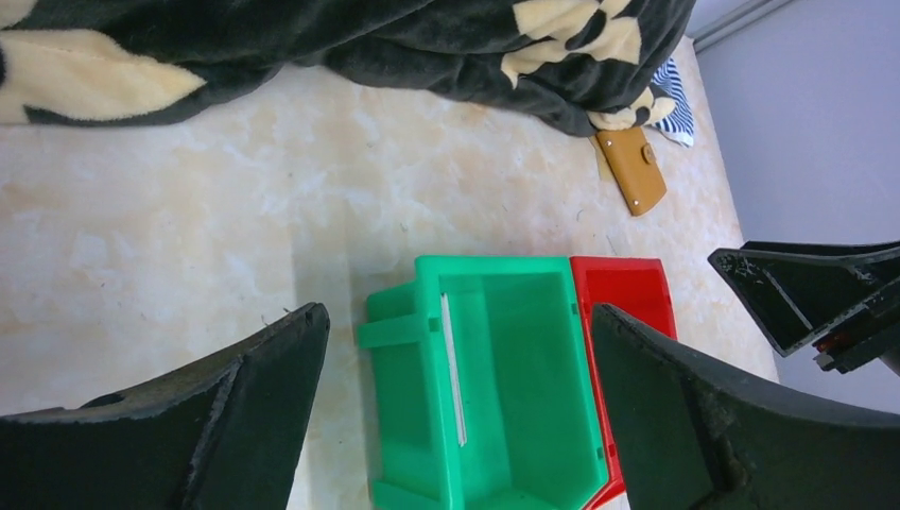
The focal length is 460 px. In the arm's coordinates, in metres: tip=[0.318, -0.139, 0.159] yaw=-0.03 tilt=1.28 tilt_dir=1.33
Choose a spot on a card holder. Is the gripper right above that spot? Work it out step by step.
Card holder: pixel (630, 171)
Going straight down, the gripper lands at: (309, 358)
Error right in the picture ~ 0.328 m
Error up in the picture ~ 0.226 m
Picture right, in the arm's axes = (cos(yaw), sin(yaw)) = (cos(-0.03), sin(-0.03)) = (1.000, -0.030)
Picture up, in the arm's axes = (-sin(yaw), cos(yaw)) = (0.030, 1.000)
Move = error right * picture right + error up * picture up = 0.328 * (1.000, -0.030) + 0.226 * (0.030, 1.000) = (0.335, 0.216) m
Target = tip + move = (0.318, -0.139) + (0.335, 0.216) = (0.653, 0.077) m
Distance to move = sqrt(0.335**2 + 0.216**2) = 0.399 m
Lined up (within 0.02 m)? 0.399 >= 0.02, so no
